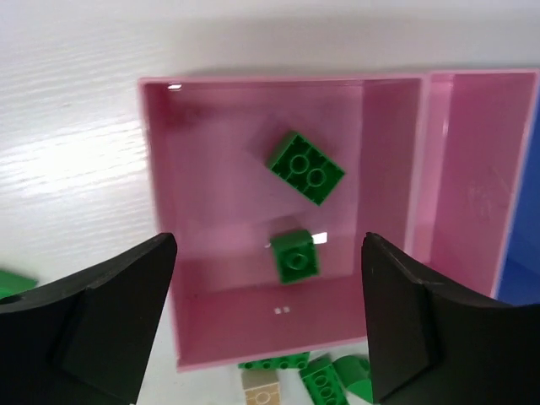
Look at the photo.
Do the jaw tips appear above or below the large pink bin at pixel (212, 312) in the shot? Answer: The jaw tips appear above the large pink bin at pixel (212, 312) in the shot.
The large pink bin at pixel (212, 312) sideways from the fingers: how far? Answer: Around 3.7 cm to the left.
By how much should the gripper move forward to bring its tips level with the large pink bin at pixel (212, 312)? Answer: 1.3 cm ahead.
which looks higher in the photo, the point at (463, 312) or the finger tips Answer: The finger tips are higher in the photo.
